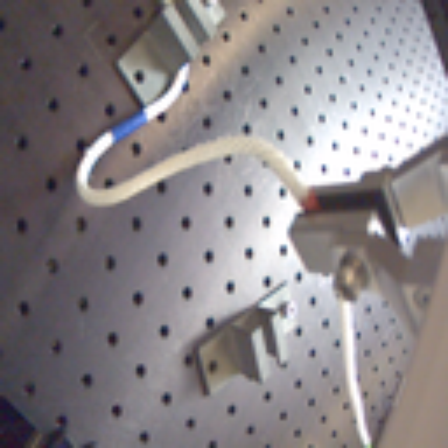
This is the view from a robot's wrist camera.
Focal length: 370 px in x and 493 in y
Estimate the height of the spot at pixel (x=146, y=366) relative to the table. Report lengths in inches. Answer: approx. 0.0 inches
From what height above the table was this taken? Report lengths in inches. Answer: approx. 8.5 inches
